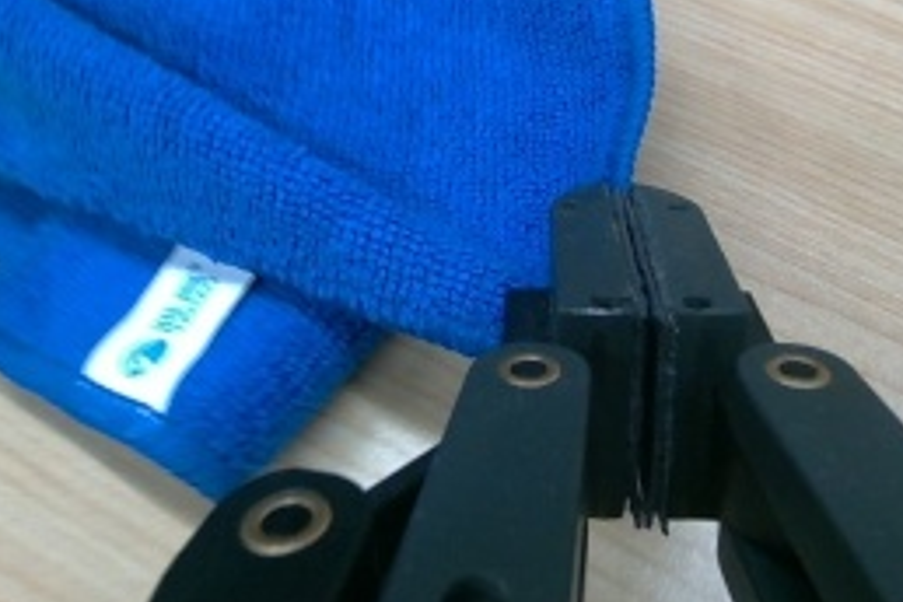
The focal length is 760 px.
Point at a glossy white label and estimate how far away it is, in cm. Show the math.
Pixel: (166, 323)
Opposite edges: (119, 395), (208, 261)
Apparent size = sqrt((208 - 119)^2 + (395 - 261)^2) = 161 px
Actual size: about 2.4 cm
Distance from the camera = focal length * actual size / apparent size = 760 * 2.4 / 161 = 11.3 cm
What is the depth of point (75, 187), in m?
0.130
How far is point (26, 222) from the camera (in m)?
0.143
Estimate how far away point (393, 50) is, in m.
0.144
